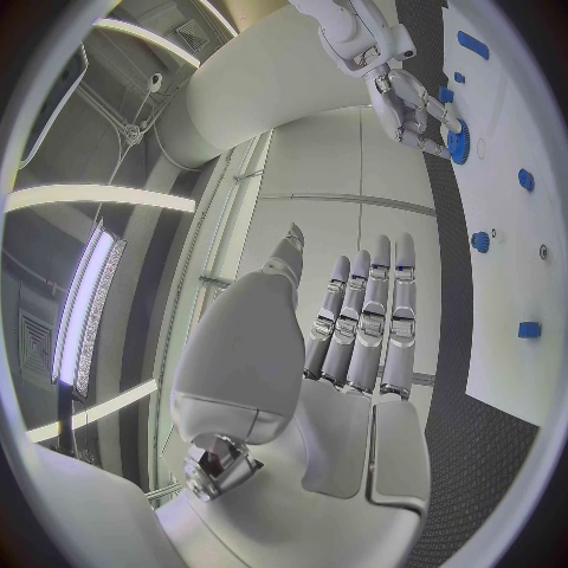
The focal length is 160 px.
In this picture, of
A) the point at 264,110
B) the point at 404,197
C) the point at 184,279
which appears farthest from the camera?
the point at 184,279

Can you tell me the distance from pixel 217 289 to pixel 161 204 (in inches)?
33.16

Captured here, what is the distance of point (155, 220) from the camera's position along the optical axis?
4.397 ft

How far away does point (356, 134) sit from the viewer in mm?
948

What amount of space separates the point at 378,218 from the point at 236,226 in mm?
1379

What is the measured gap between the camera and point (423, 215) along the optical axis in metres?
0.714

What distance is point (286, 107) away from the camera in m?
0.939

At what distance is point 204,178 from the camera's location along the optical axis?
1517 mm

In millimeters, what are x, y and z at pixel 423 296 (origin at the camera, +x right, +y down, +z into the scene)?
(731, 44, 675)

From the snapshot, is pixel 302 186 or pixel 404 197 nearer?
pixel 404 197

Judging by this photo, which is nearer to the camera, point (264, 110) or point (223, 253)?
point (264, 110)

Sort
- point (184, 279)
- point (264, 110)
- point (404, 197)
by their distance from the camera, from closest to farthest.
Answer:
point (404, 197)
point (264, 110)
point (184, 279)

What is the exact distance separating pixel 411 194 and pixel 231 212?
1.718 meters

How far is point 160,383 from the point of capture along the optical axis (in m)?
1.279

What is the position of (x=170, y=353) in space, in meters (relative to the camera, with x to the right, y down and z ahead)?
(-1.213, 0.565, 1.384)

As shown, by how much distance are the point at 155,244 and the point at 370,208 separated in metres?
1.951

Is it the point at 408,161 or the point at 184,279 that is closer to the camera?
the point at 408,161

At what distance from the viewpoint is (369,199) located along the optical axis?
857 millimetres

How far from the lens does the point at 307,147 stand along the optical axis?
3.613 feet

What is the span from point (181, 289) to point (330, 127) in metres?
1.839

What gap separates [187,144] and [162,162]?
385 millimetres

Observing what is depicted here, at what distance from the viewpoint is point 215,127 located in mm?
1047

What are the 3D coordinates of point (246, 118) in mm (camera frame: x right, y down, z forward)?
(-321, -1092, 1018)
